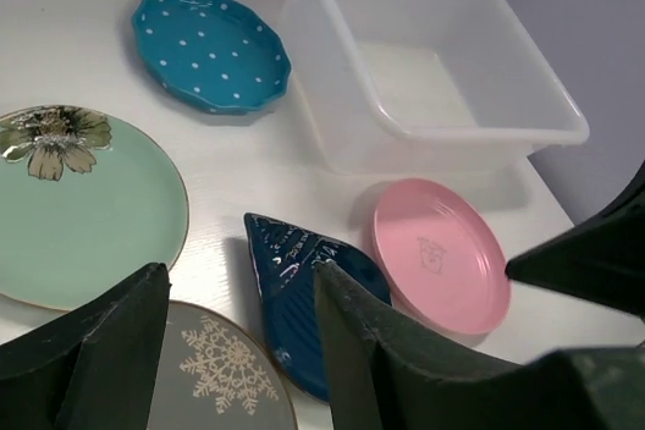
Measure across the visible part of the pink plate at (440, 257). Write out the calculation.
Actual size ≈ 19.7 cm
Edge pixels: (402, 181), (478, 334)
Apparent size = sqrt((478 - 402)^2 + (334 - 181)^2) = 171 px
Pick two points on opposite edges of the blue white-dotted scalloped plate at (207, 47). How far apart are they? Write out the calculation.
Actual size ≈ 19.6 cm
Edge pixels: (136, 12), (284, 91)
Apparent size = sqrt((284 - 136)^2 + (91 - 12)^2) = 168 px
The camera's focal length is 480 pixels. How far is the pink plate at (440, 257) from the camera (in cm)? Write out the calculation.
Distance from the camera = focal length * actual size / apparent size = 480 * 19.7 / 171 = 55.3 cm
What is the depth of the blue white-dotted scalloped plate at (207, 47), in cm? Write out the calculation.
Distance from the camera = focal length * actual size / apparent size = 480 * 19.6 / 168 = 56.0 cm
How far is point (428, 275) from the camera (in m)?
0.555
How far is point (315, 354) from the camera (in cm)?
41.2
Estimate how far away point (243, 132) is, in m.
0.547
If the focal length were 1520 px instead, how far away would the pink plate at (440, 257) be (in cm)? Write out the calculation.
Distance from the camera = focal length * actual size / apparent size = 1520 * 19.7 / 171 = 175.1 cm
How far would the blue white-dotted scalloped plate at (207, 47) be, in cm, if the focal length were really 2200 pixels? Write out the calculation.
Distance from the camera = focal length * actual size / apparent size = 2200 * 19.6 / 168 = 256.7 cm
